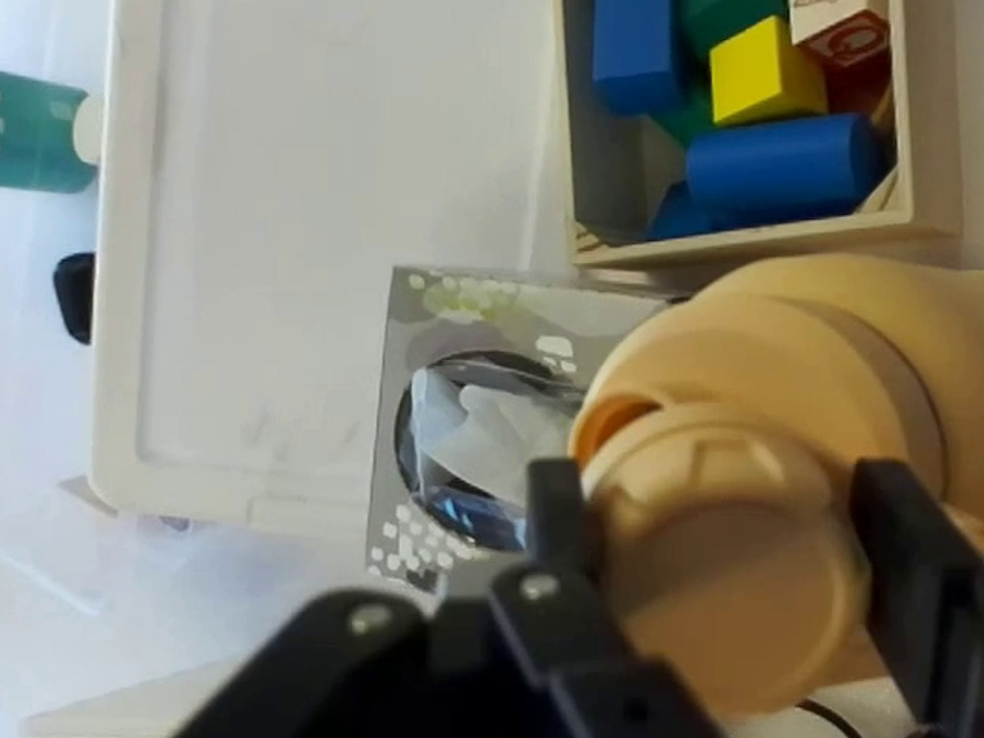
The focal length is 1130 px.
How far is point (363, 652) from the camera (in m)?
0.112
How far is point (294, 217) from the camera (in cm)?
50.2
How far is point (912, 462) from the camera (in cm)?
18.1
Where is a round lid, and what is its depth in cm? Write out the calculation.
Position in the image: (735, 569)
Endpoints: (663, 411), (788, 705)
Size in pixels = sqrt((788 - 663)^2 + (705 - 411)^2) = 319 px
True size ≈ 4.5 cm
Distance from the camera = focal length * true size / size in pixels = 1130 * 4.5 / 319 = 15.9 cm
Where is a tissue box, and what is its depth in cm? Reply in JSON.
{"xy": [503, 339], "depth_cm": 37.7}
